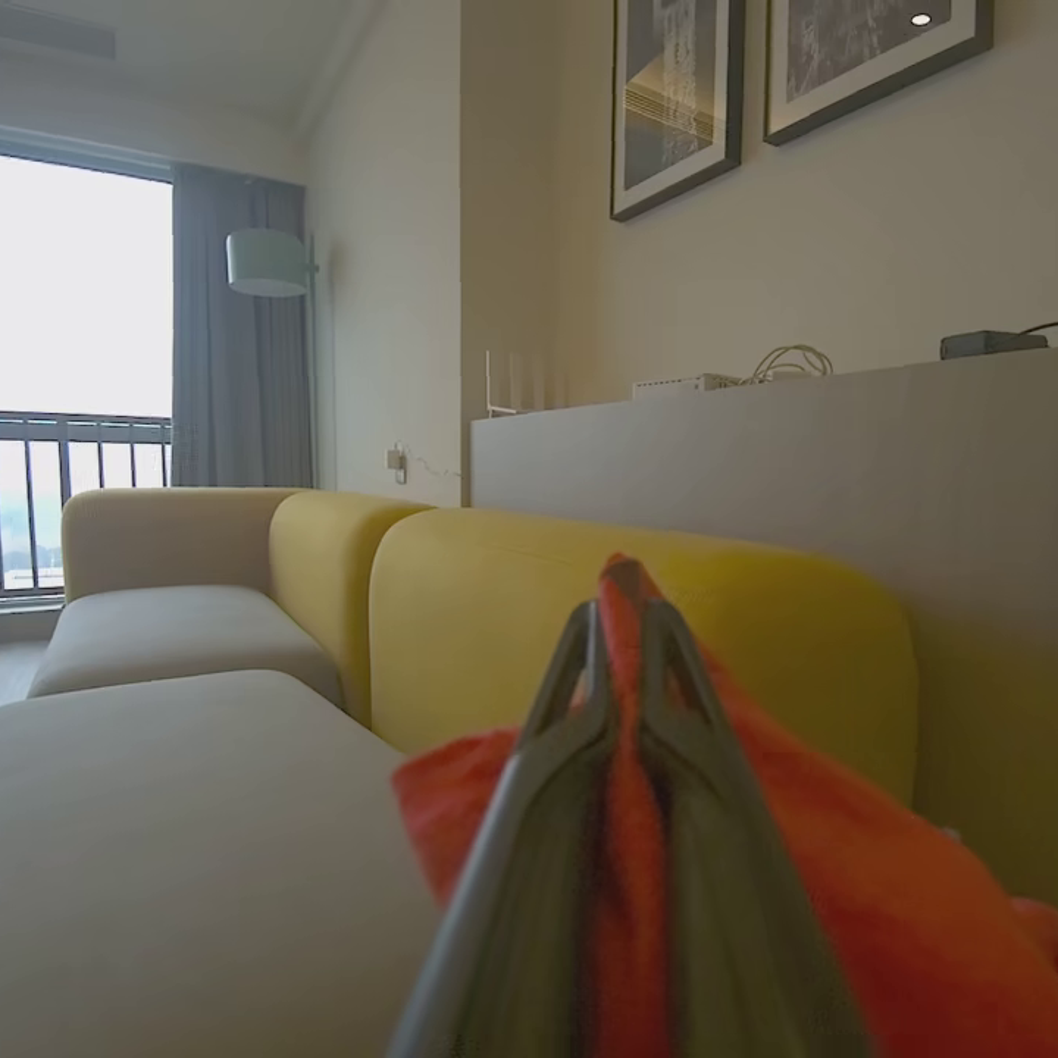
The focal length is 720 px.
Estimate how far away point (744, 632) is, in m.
0.64
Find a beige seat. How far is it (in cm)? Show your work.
Pixel: (147, 634)
Opposite edges: (51, 639), (319, 645)
Span in the image = sqrt((319 - 51)^2 + (645 - 639)^2) = 268 px
True span ≈ 62.0 cm
Depth = focal length * true span / span in the image = 720 * 62.0 / 268 = 166.6 cm
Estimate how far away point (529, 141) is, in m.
1.78
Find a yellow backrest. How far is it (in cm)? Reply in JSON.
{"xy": [481, 570], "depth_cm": 102.0}
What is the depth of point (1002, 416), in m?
0.69
